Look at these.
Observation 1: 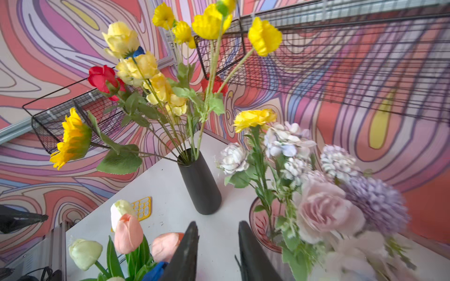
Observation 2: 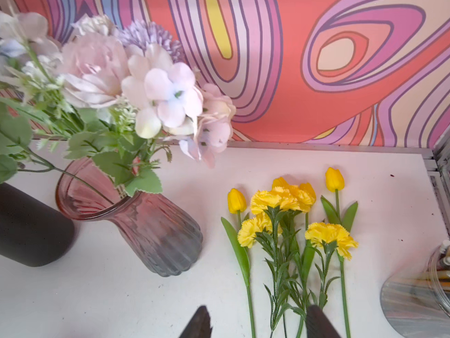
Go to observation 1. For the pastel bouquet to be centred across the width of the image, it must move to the left.
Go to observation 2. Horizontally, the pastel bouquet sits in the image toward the left.
